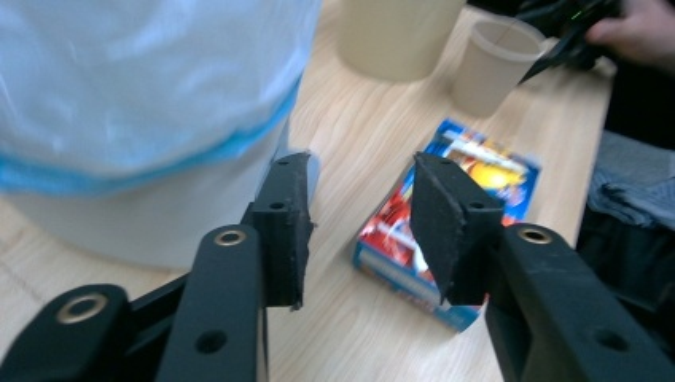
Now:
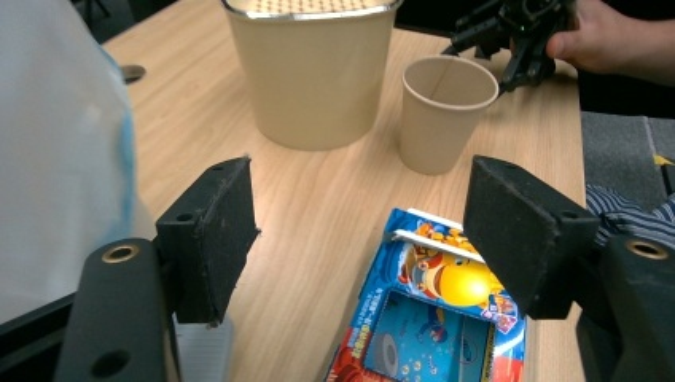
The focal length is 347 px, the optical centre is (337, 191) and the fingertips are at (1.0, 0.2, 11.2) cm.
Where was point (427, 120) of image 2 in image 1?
[483, 66]
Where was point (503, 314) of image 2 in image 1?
[514, 195]
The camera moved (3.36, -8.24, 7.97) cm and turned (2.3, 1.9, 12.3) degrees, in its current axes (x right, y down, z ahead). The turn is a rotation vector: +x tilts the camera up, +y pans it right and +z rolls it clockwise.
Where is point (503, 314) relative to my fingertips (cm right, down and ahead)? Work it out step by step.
Match in image 1: (514, 195)
Lens distortion: small
Corrected for the turn = (514, 195) rotated by (-2.3, -1.9, -12.3) degrees = (498, 173)
Parallax in y = 173 − 314 = -141 px
Pixels from centre = 173 − 191 = -18 px
Depth = (focal length × move down − pixels from centre × move ahead) / parallax = (347 × (-8.24) − (-18) × 7.97) / (-141) = (-2859.28 − (-143.46)) / (-141) = -2715.82 / (-141) = 19.3 cm
Right of the camera = (x − centre x) × depth / focal length = (503 − 337) × 19.3 / 347 = 9.2 cm
Down from the camera = (y − centre y) × depth / focal length = (314 − 191) × 19.3 / 347 = 6.8 cm
From the fingertips = (right, down, depth) − fingertips = (9.2, 6.8, 19.3) − (1.0, 0.2, 11.2) = (8.2, 6.6, 8.1) cm
Between the fingers? no
